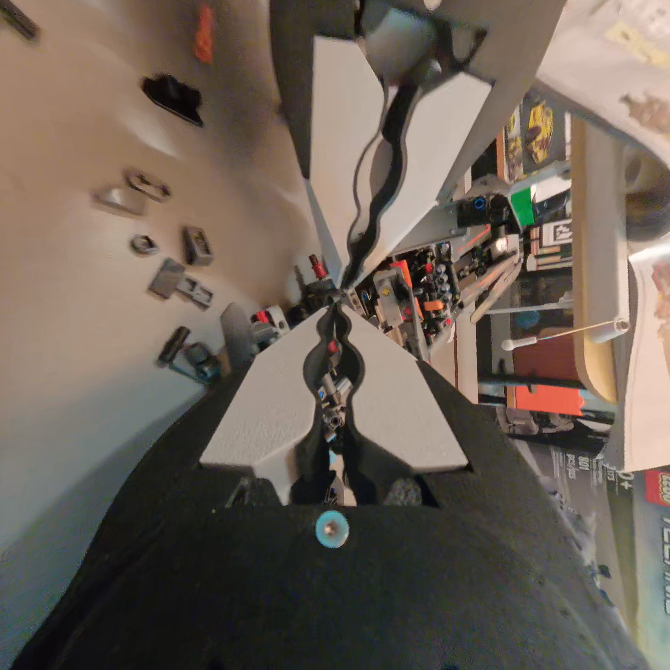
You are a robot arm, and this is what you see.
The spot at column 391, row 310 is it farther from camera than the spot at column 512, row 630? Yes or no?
yes
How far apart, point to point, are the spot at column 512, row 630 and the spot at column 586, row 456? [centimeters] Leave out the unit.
46.2
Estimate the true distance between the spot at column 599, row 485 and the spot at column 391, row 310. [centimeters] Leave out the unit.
41.3
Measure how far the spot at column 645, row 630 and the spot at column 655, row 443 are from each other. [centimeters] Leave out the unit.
27.0
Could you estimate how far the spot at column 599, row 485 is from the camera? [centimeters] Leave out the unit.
36.1
